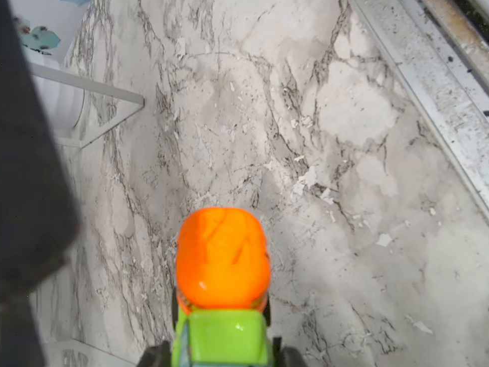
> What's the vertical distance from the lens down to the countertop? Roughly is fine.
8 inches
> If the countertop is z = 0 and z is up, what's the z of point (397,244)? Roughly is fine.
0 inches
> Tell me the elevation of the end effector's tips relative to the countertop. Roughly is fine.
5 inches
